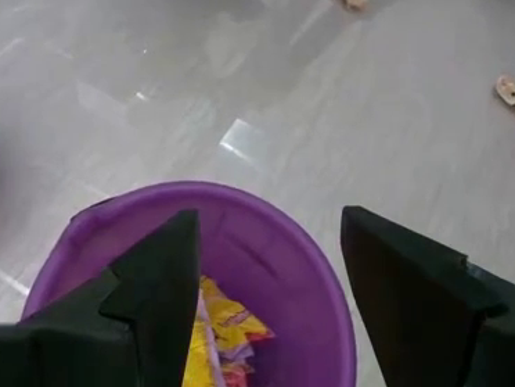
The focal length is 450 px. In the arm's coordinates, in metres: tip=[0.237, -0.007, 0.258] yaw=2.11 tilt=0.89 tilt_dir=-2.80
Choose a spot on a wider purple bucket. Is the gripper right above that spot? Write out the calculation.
Wider purple bucket: at (265, 260)
Spot straight below the gripper: (159, 353)
Gap right in the picture ≈ 0.053 m
Gap up in the picture ≈ 0.046 m
Picture right, in the arm's axes = (cos(yaw), sin(yaw)) = (cos(2.11), sin(2.11)) = (-0.513, 0.858)
Picture up, in the arm's axes = (-sin(yaw), cos(yaw)) = (-0.858, -0.513)
Move = gap right · picture right + gap up · picture up = 0.053 · (-0.513, 0.858) + 0.046 · (-0.858, -0.513) = (-0.067, 0.022) m
Target = tip + move = (0.237, -0.007) + (-0.067, 0.022) = (0.170, 0.015) m
Distance to move = √((-0.067)² + 0.022²) = 0.071 m
Lined up (within 0.02 m)? 0.071 ≥ 0.02, so no
